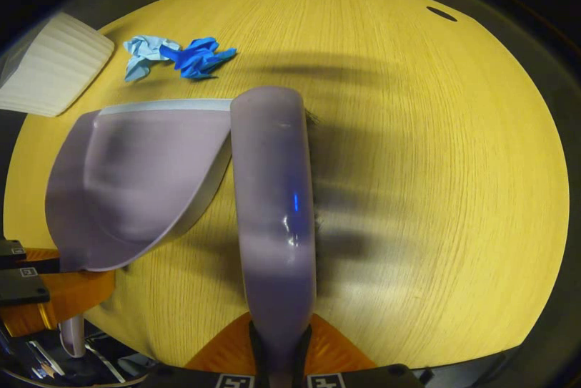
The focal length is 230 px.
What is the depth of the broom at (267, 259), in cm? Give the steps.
Actual size ≈ 3.4 cm
Endpoints: (241, 262), (315, 256)
Apparent size = √((315 − 241)² + (262 − 256)²) = 74 px
Depth = focal length × actual size / apparent size = 230 × 3.4 / 74 = 10.6 cm
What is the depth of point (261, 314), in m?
0.104
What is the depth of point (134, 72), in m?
0.178
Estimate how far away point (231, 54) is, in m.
0.156
